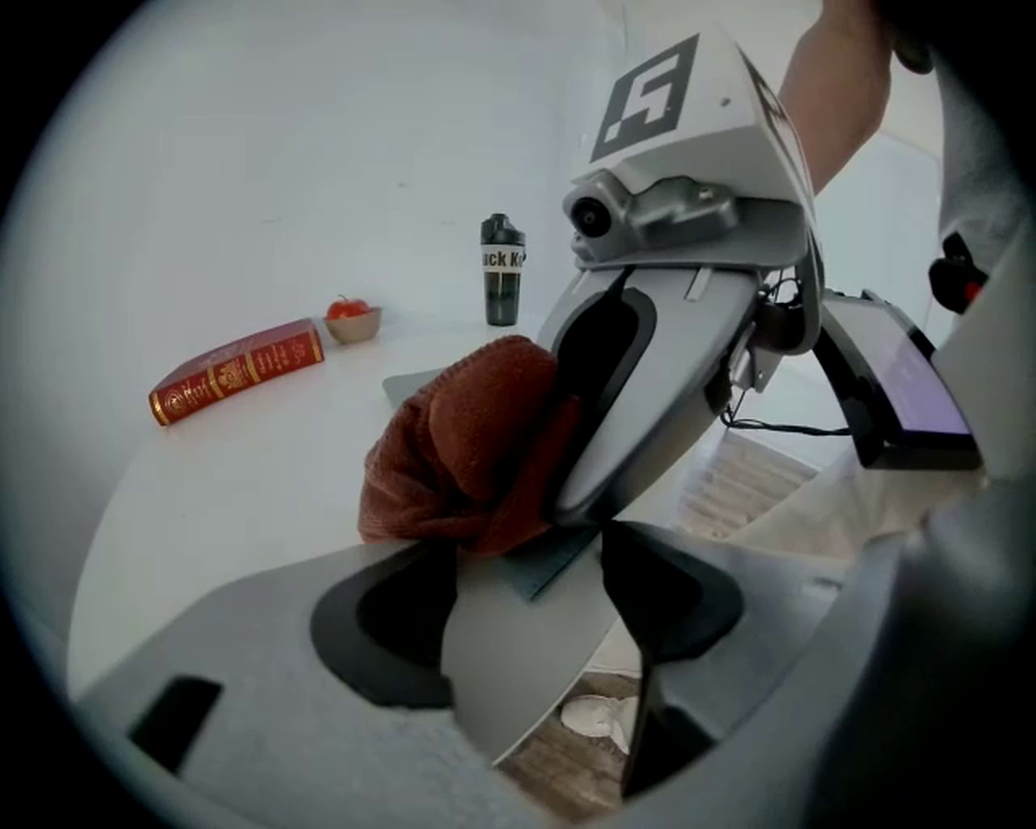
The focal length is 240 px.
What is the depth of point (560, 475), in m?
0.100
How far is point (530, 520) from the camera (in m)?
0.099
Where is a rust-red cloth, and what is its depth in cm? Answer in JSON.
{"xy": [465, 459], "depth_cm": 8.5}
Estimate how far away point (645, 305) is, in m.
0.095
